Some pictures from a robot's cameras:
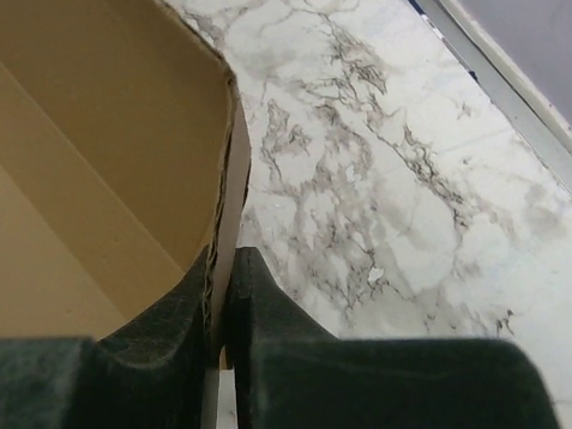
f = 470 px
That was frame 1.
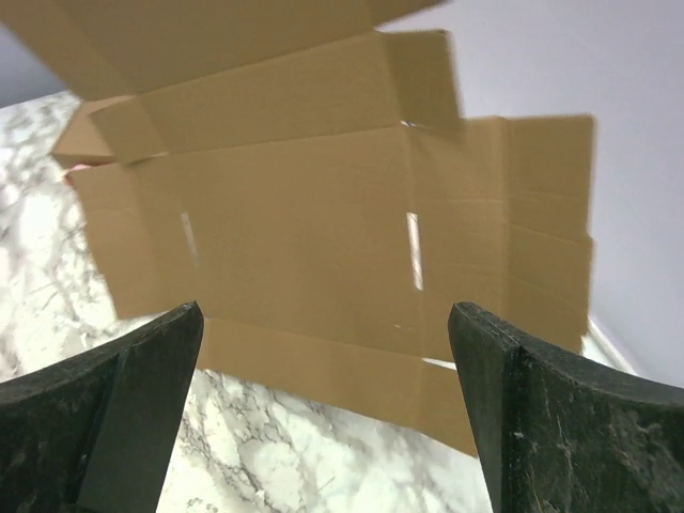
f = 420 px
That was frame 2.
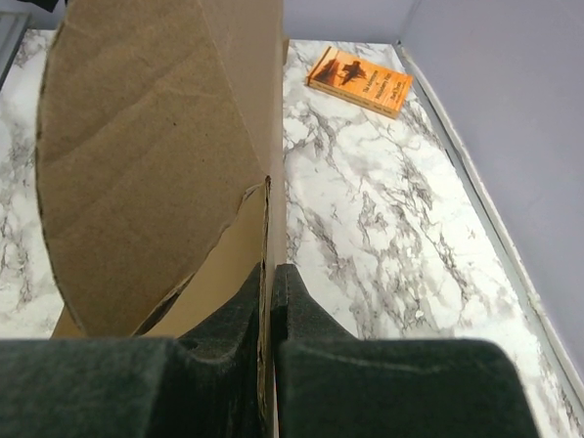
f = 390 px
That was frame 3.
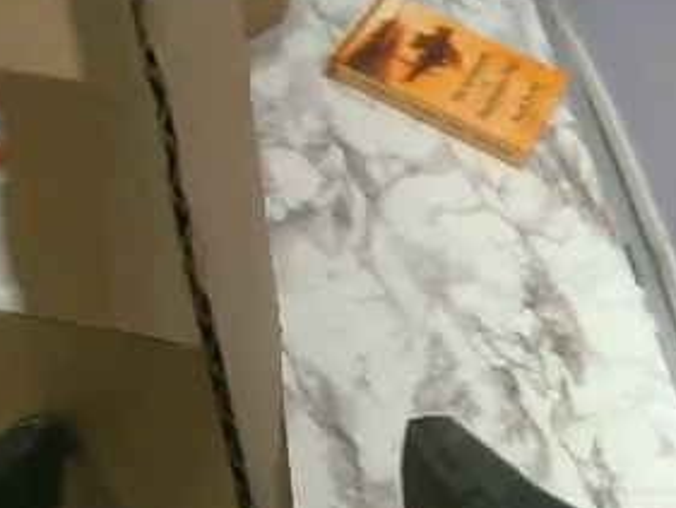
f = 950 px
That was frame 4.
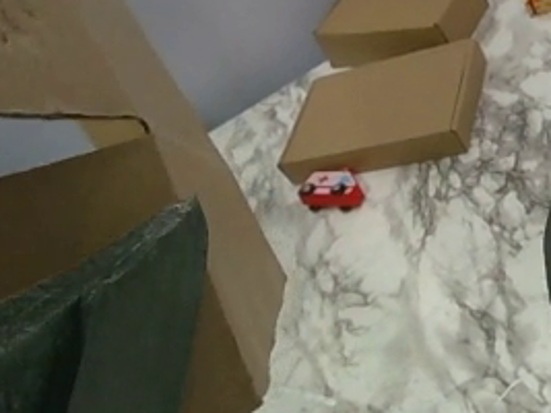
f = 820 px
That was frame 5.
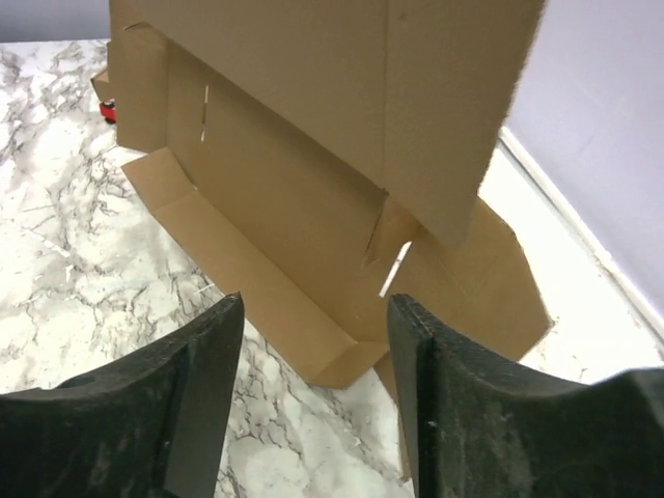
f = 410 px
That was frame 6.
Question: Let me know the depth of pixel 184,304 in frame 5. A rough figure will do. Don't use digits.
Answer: five inches

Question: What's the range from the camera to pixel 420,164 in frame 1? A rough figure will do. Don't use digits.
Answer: fourteen inches

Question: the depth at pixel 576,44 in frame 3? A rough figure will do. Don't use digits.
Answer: eighteen inches

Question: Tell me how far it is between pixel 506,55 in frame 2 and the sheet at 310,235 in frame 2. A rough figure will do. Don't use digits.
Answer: fourteen inches

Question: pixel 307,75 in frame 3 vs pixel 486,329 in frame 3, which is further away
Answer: pixel 307,75 in frame 3

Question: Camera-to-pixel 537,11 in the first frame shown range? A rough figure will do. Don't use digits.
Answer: fourteen inches

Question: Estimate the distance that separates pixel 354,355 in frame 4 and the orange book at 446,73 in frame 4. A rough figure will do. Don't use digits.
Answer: eleven inches

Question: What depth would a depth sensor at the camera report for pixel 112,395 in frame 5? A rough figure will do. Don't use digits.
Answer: four inches

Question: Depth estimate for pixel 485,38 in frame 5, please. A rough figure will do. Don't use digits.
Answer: thirty-three inches

